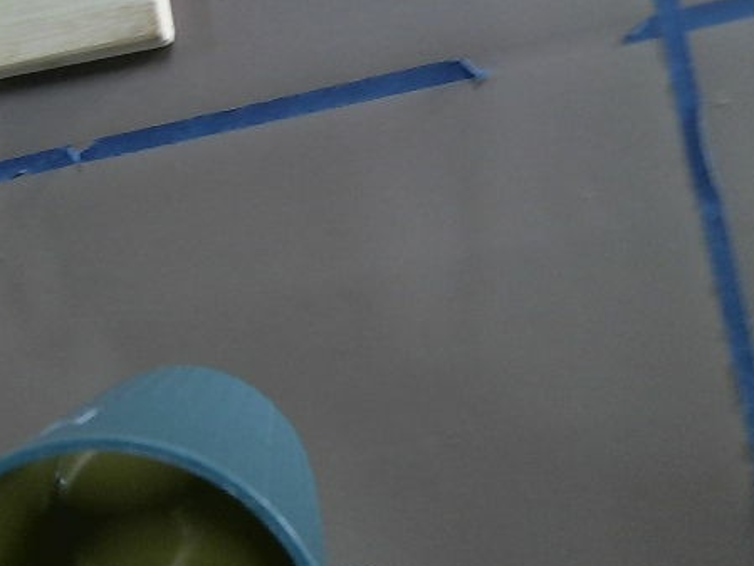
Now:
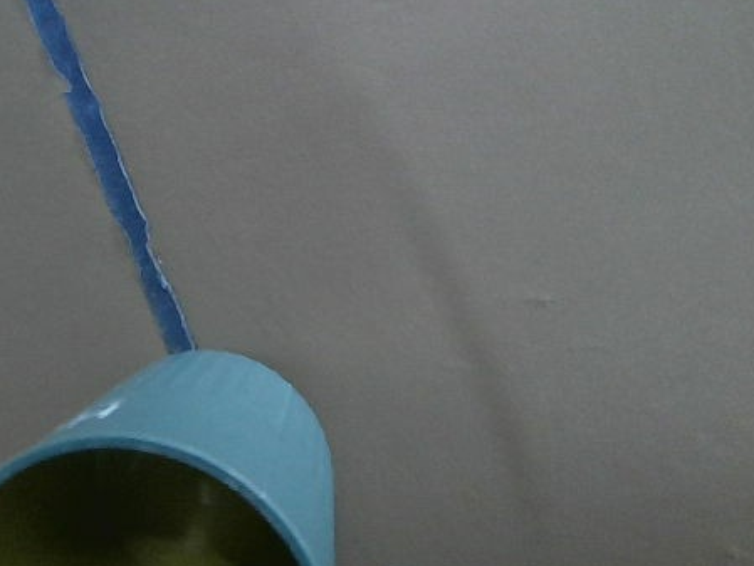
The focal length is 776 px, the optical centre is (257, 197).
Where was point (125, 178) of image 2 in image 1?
out of view
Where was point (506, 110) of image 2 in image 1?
[106, 381]
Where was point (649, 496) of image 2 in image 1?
out of view
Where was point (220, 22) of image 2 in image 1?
out of view
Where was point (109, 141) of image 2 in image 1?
out of view
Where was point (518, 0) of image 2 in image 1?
[127, 315]
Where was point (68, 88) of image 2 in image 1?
out of view
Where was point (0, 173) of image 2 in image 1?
out of view
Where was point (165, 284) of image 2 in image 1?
out of view
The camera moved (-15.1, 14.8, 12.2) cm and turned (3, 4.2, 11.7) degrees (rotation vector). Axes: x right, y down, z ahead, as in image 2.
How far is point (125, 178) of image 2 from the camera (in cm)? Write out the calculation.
Same point in image 1: out of view, so can't triangulate
Depth ≈ 24.7 cm
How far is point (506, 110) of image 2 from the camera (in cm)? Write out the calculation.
Same point in image 1: (106, 381)
Lens distortion: small
With the camera's turn undone = (106, 381) rotated by (-3, -4.2, -11.7) degrees = (90, 461)
Parallax in x = 90 - 506 = -416 px
Pixels from centre = 90 - 257 = -167 px
Depth = (focal length * move right - pixels from centre * move ahead) / parallax = (776 * (-15.1) - (-167) * 12.2) / (-416) = (-11717.6 - (-2037.4)) / (-416) = -9680.2 / (-416) = 23.3 cm
